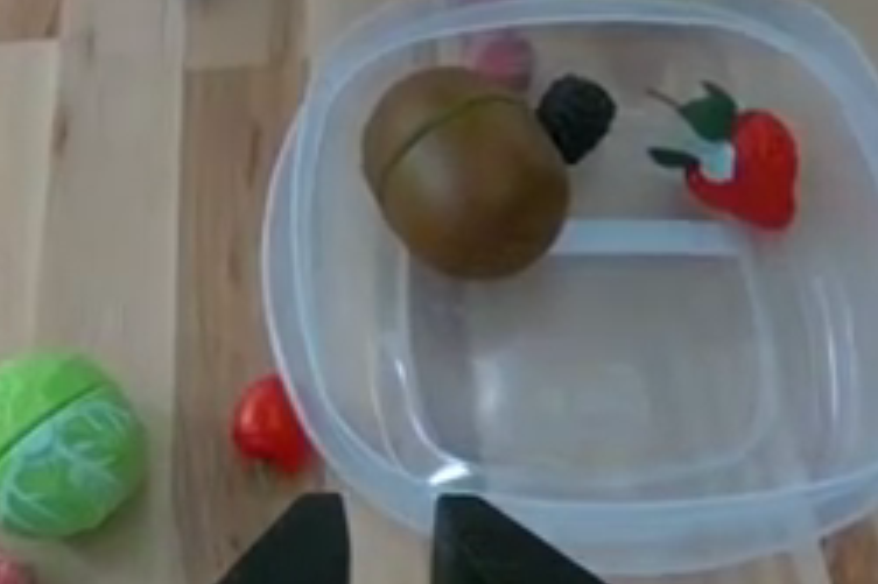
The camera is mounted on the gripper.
**To move the view from the brown kiwi over to the green leafy ball, should the camera pan left or right?**
left

**If a detector's box slid from the brown kiwi onto the green leafy ball by mistake, did it slide left or right?**
left

